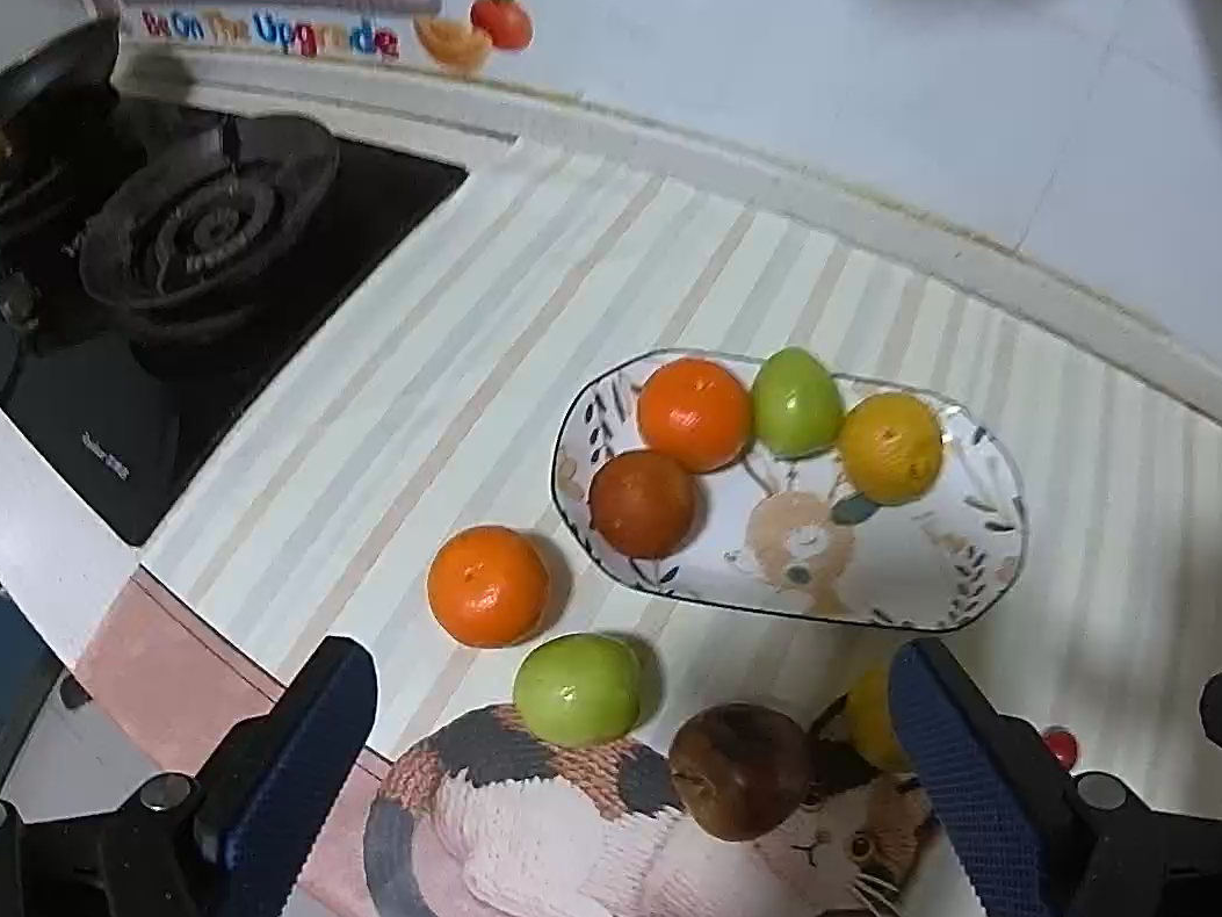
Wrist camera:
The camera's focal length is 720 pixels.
Question: The black stove at (x=136, y=286) to the yellow fruit at (x=890, y=454), how far? Reply in plain English.
Answer: Between the black stove at (x=136, y=286) and the yellow fruit at (x=890, y=454), the distance is 57.3 centimeters.

Question: Test: the green apple at (x=575, y=684) width greater than 2 centimeters? Yes or no?
Answer: Yes

Question: Depth of the black stove from the viewer? Reply in plain English.
Answer: The depth of the black stove is 47.6 centimeters.

Question: The green apple at (x=575, y=684) or the oval plate, farther from camera? Reply in plain English.
Answer: Of the green apple at (x=575, y=684) and the oval plate, the one with the larger depth is the oval plate.

